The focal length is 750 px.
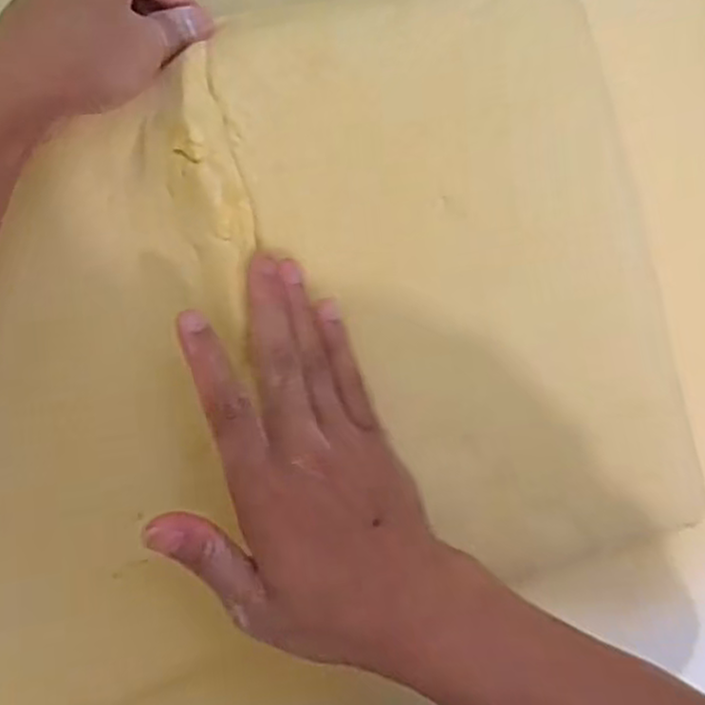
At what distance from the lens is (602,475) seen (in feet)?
1.29

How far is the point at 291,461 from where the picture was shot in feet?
1.01

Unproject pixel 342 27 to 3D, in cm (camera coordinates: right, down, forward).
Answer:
(-0.5, -15.3, 33.7)

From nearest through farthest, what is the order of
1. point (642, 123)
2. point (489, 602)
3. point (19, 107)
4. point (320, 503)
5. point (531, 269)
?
point (19, 107), point (320, 503), point (489, 602), point (531, 269), point (642, 123)

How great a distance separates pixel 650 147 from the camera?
17.68 inches

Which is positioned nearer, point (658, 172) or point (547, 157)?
point (547, 157)

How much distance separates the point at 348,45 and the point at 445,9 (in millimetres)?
48

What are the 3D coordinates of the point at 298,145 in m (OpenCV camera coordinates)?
(-0.026, -0.097, 0.341)

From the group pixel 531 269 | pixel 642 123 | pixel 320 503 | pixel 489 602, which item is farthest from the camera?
pixel 642 123

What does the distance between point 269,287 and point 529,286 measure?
131mm

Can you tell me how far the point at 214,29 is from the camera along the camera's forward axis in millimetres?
336

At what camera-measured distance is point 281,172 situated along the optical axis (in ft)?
1.11

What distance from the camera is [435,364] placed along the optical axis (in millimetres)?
369

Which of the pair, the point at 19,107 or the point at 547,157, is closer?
the point at 19,107

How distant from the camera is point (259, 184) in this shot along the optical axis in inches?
13.23

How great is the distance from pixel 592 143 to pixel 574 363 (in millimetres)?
109

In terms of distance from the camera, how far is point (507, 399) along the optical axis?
1.236 feet

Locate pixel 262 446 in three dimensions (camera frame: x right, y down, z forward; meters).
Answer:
(-0.037, 0.037, 0.302)

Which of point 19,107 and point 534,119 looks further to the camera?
point 534,119

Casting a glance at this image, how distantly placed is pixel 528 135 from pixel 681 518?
0.21 m

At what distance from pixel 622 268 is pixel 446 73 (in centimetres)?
13.2

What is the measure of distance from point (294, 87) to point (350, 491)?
0.598ft

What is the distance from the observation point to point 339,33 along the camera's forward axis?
338 mm
